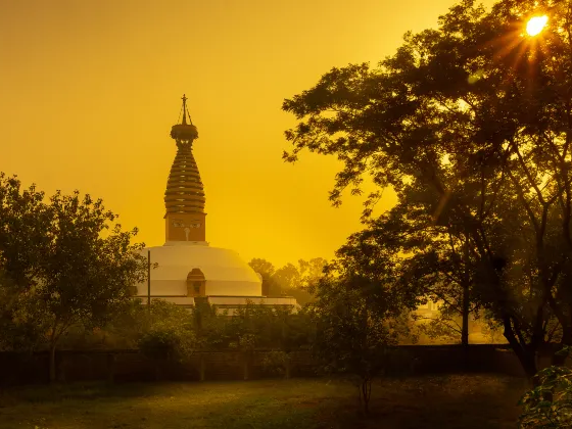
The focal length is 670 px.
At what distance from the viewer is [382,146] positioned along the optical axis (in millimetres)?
20781

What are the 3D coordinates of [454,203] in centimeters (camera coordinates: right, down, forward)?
(506, -32, 2038)

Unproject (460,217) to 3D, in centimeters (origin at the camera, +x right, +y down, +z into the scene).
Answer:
(530, 8, 2060)

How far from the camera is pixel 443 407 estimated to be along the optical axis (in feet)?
77.1

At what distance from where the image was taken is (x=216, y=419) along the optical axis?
20.9 m

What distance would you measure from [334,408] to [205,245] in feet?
154

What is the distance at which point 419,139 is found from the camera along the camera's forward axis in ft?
63.6

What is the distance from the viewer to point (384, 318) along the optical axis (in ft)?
75.2

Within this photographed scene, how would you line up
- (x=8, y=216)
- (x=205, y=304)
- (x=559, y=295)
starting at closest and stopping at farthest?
1. (x=559, y=295)
2. (x=8, y=216)
3. (x=205, y=304)

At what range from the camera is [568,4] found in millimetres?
17679

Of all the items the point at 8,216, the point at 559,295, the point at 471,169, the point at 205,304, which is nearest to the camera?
the point at 471,169

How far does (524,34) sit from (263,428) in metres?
13.2

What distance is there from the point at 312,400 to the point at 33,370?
12.3 metres

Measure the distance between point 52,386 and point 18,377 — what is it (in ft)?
6.98

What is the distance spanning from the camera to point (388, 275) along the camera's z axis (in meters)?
22.9

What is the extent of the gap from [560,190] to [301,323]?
61.7 feet

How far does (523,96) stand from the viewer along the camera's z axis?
17.5 meters

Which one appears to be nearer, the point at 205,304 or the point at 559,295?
the point at 559,295

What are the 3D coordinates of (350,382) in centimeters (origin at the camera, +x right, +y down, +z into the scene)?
(214, 556, 2215)

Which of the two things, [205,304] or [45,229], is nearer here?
[45,229]

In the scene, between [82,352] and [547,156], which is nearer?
[547,156]

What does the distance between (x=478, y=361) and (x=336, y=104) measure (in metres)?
17.4

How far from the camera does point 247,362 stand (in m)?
30.5
